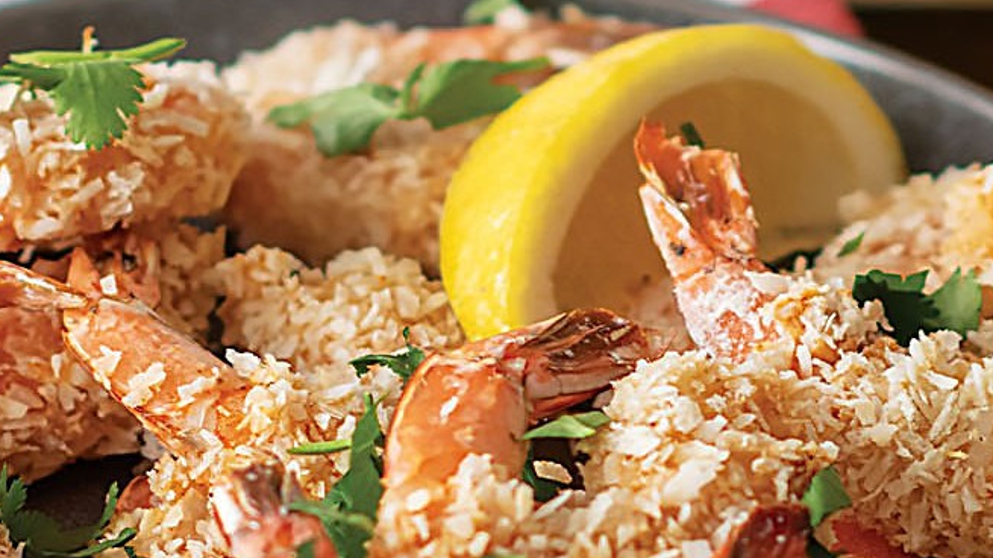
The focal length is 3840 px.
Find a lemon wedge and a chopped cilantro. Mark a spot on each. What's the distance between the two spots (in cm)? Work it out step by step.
Lemon wedge: pixel (585, 169), depth ≈ 50.2 cm
Chopped cilantro: pixel (407, 100), depth ≈ 53.4 cm
Offset across the image ≈ 2.7 cm
Depth offset = 53.4 - 50.2 = 3.2 cm
Distance = sqrt(offset across the image^2 + depth offset^2) = sqrt(2.7^2 + 3.2^2) = 4.2 cm
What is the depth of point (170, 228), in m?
0.516
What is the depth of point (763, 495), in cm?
45.2
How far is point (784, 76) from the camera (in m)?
0.526
